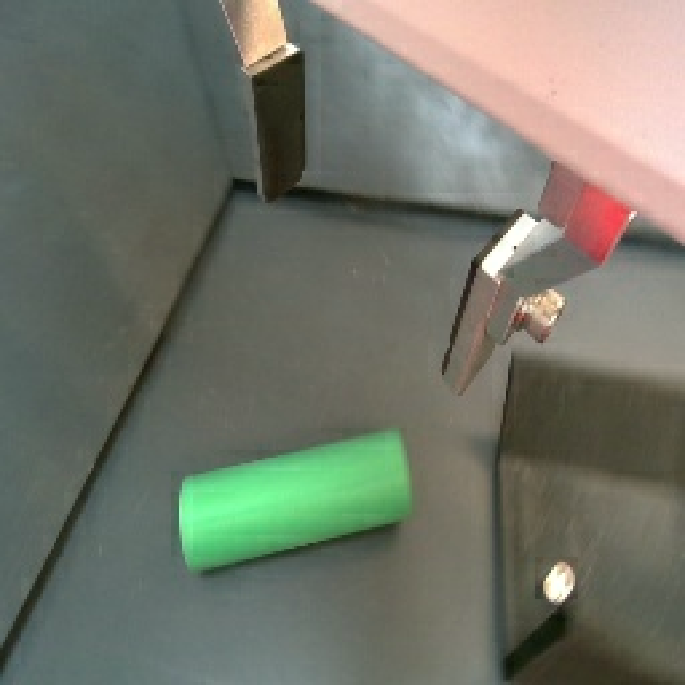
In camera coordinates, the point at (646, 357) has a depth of 25 cm.
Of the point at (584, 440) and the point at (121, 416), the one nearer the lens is the point at (584, 440).
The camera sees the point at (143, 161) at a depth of 28 cm.
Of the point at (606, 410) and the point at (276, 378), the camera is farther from the point at (276, 378).
